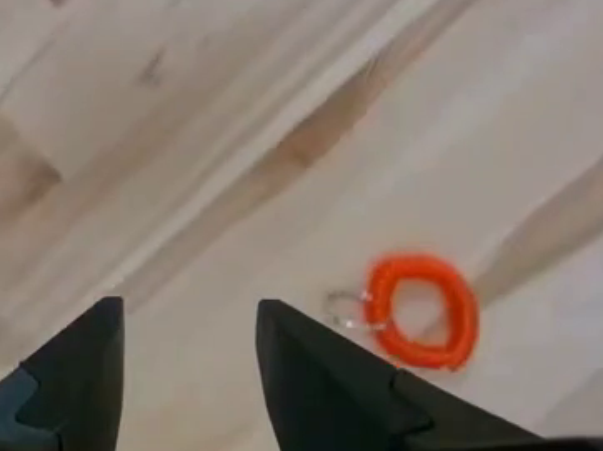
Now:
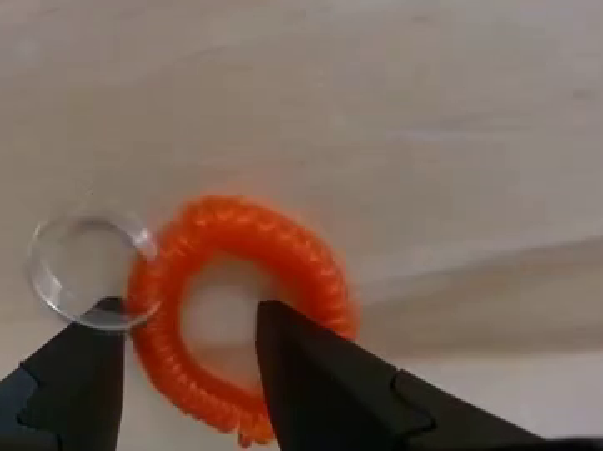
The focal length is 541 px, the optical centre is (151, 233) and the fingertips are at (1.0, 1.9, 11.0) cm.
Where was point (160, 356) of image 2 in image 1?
[390, 341]
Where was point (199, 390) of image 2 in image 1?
[417, 351]
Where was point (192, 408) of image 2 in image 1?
[414, 360]
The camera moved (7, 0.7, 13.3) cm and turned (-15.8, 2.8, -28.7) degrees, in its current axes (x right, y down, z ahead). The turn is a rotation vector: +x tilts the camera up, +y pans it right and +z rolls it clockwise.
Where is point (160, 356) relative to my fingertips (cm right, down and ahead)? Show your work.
Same point in image 1: (390, 341)
Lens distortion: small
Without the rotation = (390, 341) rotated by (15.8, -2.8, 28.7) degrees = (310, 285)
Shift in x = 310 − 160 = 150 px
Pixels from centre = 310 − 151 = 159 px
Depth = (focal length × move right − pixels from centre × move ahead) / shift = (541 × 7 − 159 × 13.3) / 150 = (3787 − 2114.7) / 150 = 1672.3 / 150 = 11.1 cm
Right of the camera = (x − centre x) × depth / focal length = (160 − 151) × 11.1 / 541 = 0.2 cm
Down from the camera = (y − centre y) × depth / focal length = (356 − 233) × 11.1 / 541 = 2.5 cm
Offset = (right, down, depth) − fingertips = (0.2, 2.5, 11.1) − (1.0, 1.9, 11.0) = (-0.8, 0.6, 0.1) cm
If I closed now, would that point be between the fingertips? yes
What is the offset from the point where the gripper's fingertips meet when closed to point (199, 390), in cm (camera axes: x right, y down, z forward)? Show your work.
Same point in image 1: (417, 351)
Lens distortion: small
Without the rotation = (417, 351) rotated by (15.8, -2.8, 28.7) degrees = (326, 304)
Shift in x = 326 − 199 = 127 px
Pixels from centre = 326 − 151 = 175 px
Depth = (focal length × move right − pixels from centre × move ahead) / shift = (541 × 7 − 175 × 13.3) / 127 = (3787 − 2327.5) / 127 = 1459.5 / 127 = 11.5 cm
Right of the camera = (x − centre x) × depth / focal length = (199 − 151) × 11.5 / 541 = 1.0 cm
Down from the camera = (y − centre y) × depth / focal length = (390 − 233) × 11.5 / 541 = 3.3 cm
Offset = (right, down, depth) − fingertips = (1.0, 3.3, 11.5) − (1.0, 1.9, 11.0) = (0.0, 1.4, 0.5) cm
If I closed now, would that point be between the fingertips? maybe
